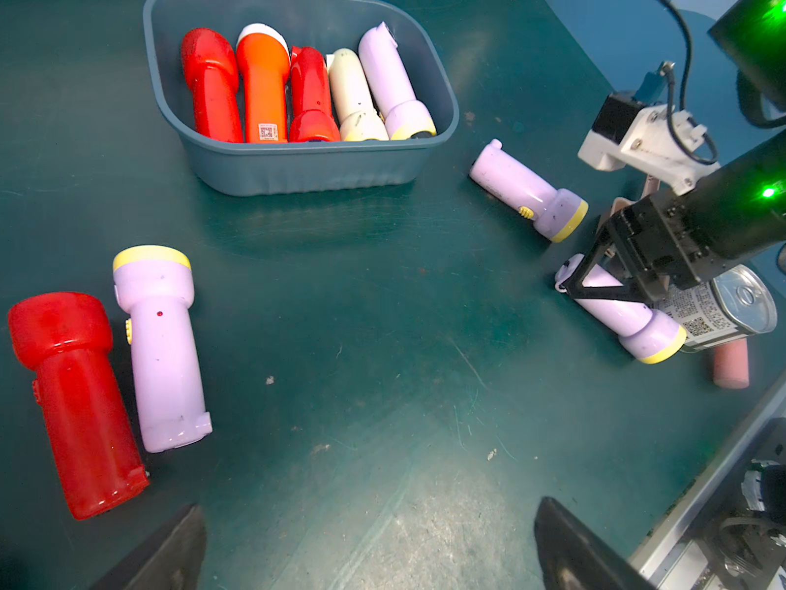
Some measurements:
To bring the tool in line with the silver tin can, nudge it right.
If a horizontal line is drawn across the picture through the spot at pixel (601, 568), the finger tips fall above it.
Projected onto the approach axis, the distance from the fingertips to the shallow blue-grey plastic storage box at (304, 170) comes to 0.212m.
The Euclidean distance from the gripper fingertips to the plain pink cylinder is 0.436m.
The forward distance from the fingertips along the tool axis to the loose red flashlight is 0.075m.
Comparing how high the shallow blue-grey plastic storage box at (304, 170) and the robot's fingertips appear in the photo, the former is higher.
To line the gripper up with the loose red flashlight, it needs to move 0.159m to the left.
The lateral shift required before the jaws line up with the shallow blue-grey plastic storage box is 0.050m to the left.
